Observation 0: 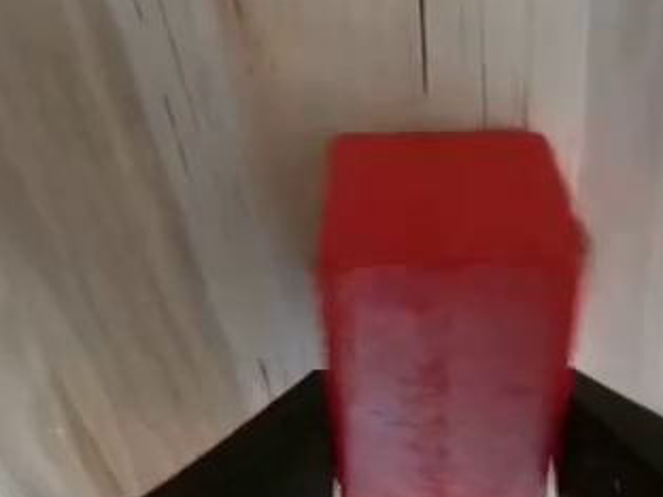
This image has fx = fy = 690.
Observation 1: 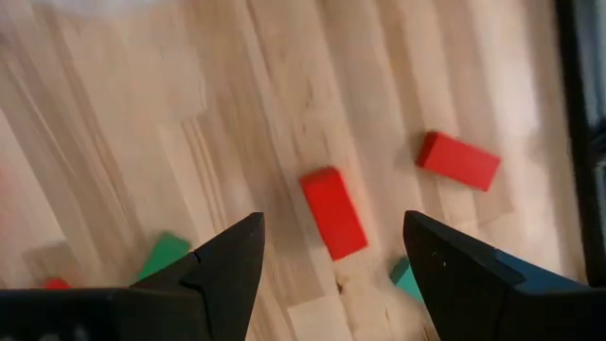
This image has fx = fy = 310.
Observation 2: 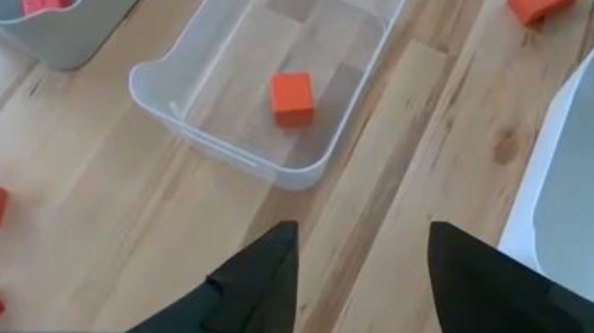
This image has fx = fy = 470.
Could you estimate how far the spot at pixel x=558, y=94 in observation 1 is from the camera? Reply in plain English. It's 26.4 centimetres away.
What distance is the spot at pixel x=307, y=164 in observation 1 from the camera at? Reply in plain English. 24.1 centimetres or so.
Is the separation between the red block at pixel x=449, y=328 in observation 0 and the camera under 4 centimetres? no
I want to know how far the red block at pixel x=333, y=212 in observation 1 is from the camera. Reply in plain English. 22.0 centimetres or so.
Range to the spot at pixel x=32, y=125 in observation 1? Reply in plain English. Maybe 20.6 centimetres.
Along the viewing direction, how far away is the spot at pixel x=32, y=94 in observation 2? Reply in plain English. It's roughly 39.0 centimetres from the lens.
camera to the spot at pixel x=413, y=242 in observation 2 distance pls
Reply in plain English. Roughly 34.4 centimetres.
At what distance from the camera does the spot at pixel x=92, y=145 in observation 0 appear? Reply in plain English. 10.5 centimetres from the camera.
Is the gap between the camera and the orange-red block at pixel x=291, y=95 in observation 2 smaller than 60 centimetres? yes
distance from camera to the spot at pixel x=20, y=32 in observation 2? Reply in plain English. 33.3 centimetres.
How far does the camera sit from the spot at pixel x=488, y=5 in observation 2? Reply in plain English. About 40.3 centimetres.
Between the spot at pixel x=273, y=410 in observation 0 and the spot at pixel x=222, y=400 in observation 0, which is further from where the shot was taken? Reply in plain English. It's the spot at pixel x=222, y=400 in observation 0.
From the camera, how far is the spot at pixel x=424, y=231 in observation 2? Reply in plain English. The depth is 34.6 centimetres.
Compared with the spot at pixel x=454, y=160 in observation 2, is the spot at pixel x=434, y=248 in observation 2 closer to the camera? yes
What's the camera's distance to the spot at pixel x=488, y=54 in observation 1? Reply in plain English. Its depth is about 24.8 centimetres.
